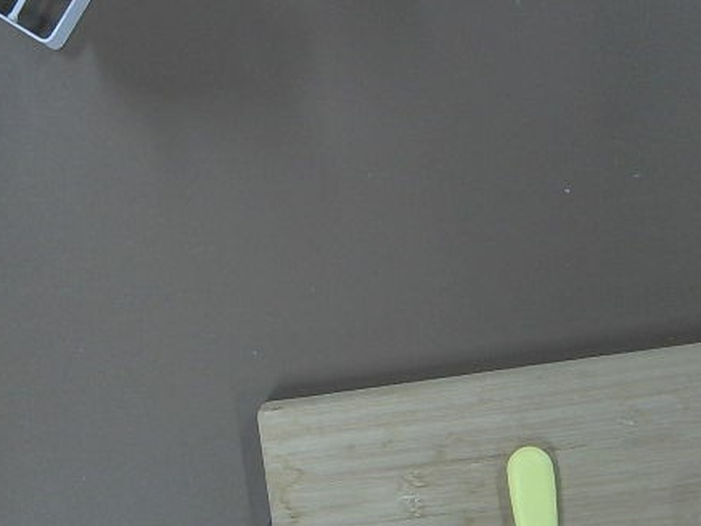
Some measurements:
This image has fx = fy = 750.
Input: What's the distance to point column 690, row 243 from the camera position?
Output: 382 mm.
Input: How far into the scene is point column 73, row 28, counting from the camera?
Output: 391 mm.
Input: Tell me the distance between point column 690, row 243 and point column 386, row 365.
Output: 164 mm.
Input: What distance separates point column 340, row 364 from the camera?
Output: 387 mm.
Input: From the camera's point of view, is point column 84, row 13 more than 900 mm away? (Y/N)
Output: N.
